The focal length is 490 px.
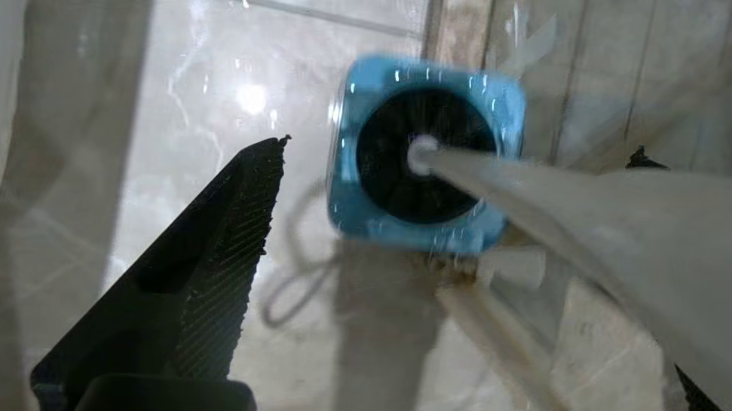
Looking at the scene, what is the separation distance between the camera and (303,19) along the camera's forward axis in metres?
0.422

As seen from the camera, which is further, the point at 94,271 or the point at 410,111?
the point at 94,271

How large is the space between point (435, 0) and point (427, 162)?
0.222m

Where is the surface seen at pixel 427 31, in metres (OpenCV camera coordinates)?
(0.056, -0.157, 0.429)

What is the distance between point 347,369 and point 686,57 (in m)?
0.457

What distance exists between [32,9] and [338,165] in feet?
1.026

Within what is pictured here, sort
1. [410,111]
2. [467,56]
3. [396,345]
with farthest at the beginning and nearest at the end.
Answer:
[396,345]
[467,56]
[410,111]

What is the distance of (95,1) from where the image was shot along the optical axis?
40.3cm

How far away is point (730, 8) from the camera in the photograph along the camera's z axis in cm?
44.6

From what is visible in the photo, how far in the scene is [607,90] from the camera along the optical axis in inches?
17.46

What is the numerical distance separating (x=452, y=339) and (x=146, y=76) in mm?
374

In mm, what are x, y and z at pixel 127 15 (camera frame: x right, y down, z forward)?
(-195, -156, 407)

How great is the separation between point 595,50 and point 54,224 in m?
0.508

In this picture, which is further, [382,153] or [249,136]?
[249,136]

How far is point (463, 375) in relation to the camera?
50.5 centimetres

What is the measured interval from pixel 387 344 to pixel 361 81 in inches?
12.16

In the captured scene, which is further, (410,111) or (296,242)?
(296,242)

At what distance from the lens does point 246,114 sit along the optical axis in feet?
1.415

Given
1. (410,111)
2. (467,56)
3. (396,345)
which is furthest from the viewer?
(396,345)

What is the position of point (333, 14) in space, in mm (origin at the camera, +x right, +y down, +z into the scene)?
(-28, -168, 423)

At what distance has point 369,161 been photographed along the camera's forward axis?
0.877ft

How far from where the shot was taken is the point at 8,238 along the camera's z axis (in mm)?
432

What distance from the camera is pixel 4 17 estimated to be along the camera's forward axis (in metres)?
0.386
